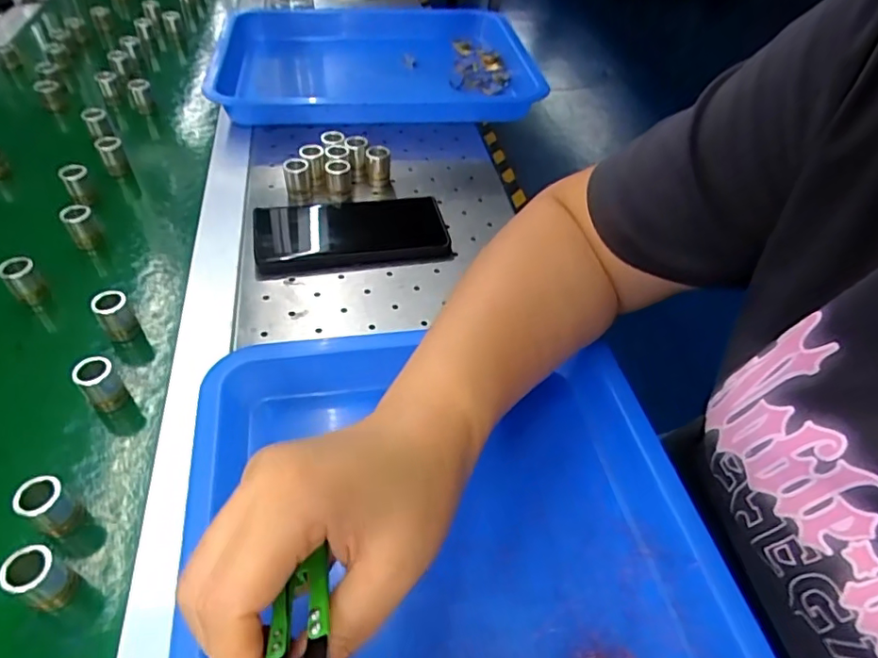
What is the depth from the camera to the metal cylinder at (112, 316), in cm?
40.0
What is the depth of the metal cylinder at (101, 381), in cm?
35.9
